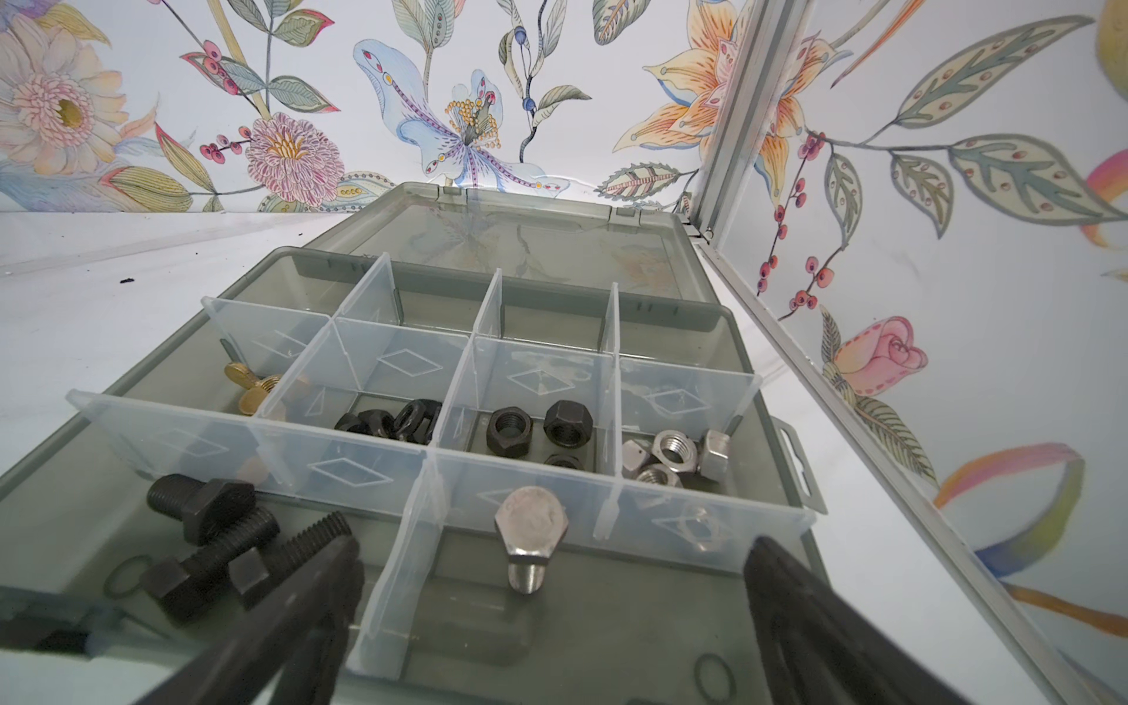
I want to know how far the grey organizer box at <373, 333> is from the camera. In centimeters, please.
20.4 centimeters

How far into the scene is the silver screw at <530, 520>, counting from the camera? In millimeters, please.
143 millimeters

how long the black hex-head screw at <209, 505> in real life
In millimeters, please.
42 millimeters

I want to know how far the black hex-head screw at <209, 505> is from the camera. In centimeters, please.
16.5 centimeters

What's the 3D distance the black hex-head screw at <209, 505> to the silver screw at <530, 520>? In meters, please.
0.137 meters

